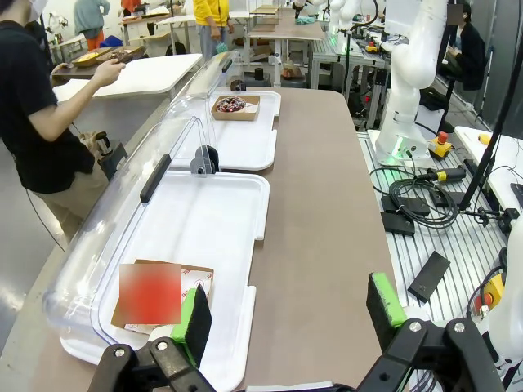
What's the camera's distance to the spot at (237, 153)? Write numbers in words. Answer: Thirty inches.
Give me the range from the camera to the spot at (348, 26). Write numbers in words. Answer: Seventy-nine inches.
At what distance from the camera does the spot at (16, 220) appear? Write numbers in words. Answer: Sixty-seven inches.
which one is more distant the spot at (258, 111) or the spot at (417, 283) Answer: The spot at (258, 111).
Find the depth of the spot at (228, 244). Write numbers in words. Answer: Twenty-one inches.
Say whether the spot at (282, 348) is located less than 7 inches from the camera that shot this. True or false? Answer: False.
